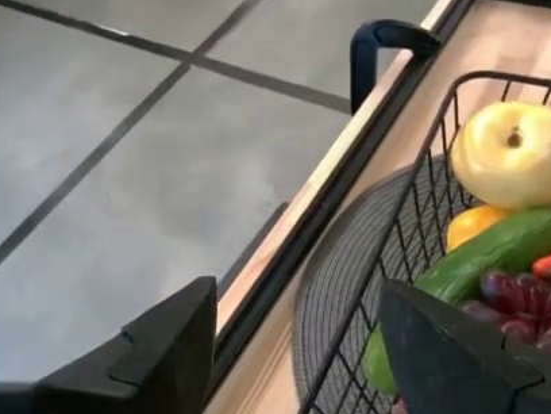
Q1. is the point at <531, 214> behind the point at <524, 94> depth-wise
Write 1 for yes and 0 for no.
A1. 0

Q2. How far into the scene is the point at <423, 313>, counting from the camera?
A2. It's roughly 8 cm from the lens.

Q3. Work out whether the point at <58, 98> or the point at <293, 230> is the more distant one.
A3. The point at <58, 98>, I'd say.

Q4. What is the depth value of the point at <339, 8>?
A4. That's 222 cm.

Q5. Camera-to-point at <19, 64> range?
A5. Approximately 246 cm.

